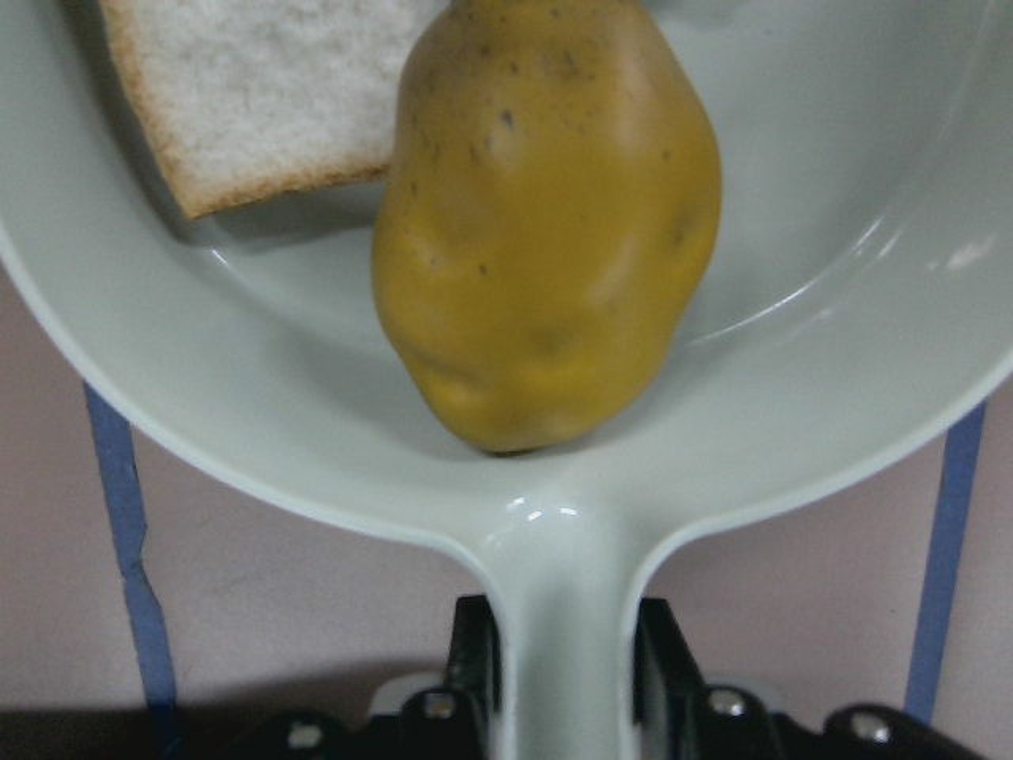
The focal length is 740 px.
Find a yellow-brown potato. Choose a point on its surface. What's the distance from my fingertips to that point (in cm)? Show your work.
Where the fingertips would meet: at (563, 645), depth ~ 16.0 cm
Yellow-brown potato: at (546, 225), depth ~ 12.1 cm
Forward = object depth - fingertip depth = 12.1 - 16.0 = -3.9 cm
Right of the fingertips ~ -0.6 cm
Down from the fingertips ~ -8.3 cm
Distance = sqrt(forward**2 + right**2 + down**2) = sqrt((-3.9)**2 + (-0.6)**2 + (-8.3)**2) = 9.2 cm
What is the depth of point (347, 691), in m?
0.23
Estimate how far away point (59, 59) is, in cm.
14.8
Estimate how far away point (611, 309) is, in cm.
12.8
